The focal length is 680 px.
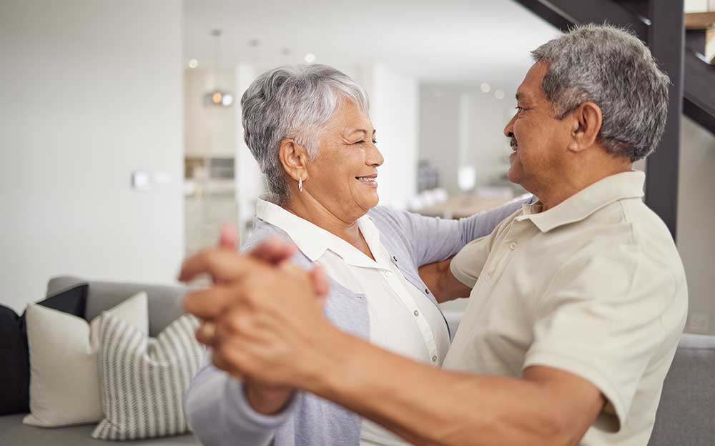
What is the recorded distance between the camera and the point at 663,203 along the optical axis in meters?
2.28

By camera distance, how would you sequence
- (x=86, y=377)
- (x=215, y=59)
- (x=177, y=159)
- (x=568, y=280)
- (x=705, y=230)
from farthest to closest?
(x=215, y=59), (x=177, y=159), (x=705, y=230), (x=86, y=377), (x=568, y=280)

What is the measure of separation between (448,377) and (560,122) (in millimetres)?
612

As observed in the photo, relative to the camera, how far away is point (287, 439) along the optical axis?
4.36 feet

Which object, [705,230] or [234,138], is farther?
[234,138]

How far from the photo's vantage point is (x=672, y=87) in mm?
2271

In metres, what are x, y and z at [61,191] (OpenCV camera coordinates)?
(-1.93, -0.21, 4.45)

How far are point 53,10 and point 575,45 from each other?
13.5ft

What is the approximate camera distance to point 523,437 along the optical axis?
803mm

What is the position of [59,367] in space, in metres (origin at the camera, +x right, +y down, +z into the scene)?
(-1.14, 0.55, 2.60)

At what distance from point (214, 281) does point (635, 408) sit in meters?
0.76

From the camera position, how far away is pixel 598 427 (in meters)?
1.01

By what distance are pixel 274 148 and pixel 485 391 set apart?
99 cm

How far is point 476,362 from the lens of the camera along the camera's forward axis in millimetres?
1177

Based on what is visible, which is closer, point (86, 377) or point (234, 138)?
point (86, 377)

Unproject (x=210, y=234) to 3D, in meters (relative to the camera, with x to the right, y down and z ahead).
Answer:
(-2.11, 0.16, 9.78)

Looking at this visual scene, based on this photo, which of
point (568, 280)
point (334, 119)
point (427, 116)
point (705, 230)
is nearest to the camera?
point (568, 280)

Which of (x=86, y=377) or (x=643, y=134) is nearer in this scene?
(x=643, y=134)

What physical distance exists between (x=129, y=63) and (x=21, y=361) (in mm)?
2974

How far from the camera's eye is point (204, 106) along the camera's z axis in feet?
36.9

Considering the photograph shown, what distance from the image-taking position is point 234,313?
0.63 m

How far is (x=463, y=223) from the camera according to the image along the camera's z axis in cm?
197

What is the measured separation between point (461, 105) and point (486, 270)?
17.1 metres
